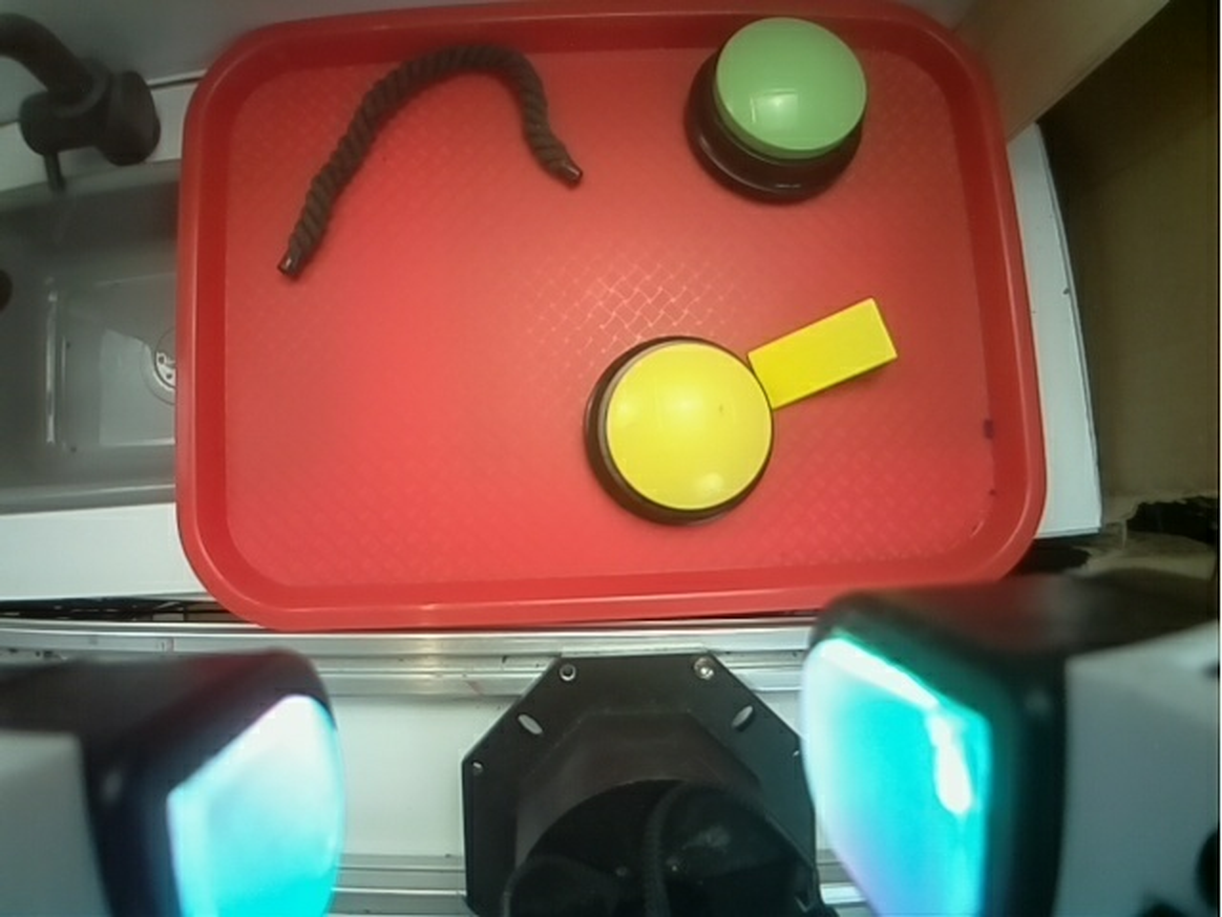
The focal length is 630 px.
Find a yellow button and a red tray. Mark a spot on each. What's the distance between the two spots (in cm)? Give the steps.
Yellow button: at (686, 426), depth: about 28.4 cm
Red tray: at (480, 480), depth: about 30.8 cm
Gap across the image: about 10.0 cm
Depth gap = 30.8 - 28.4 = 2.4 cm
Total distance = sqrt(gap across the image^2 + depth gap^2) = sqrt(10.0^2 + 2.4^2) = 10.3 cm
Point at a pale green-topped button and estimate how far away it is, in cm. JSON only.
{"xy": [783, 100], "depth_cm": 28.4}
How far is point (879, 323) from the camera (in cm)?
30.0
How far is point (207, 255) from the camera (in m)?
0.309
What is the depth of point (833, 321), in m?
0.301
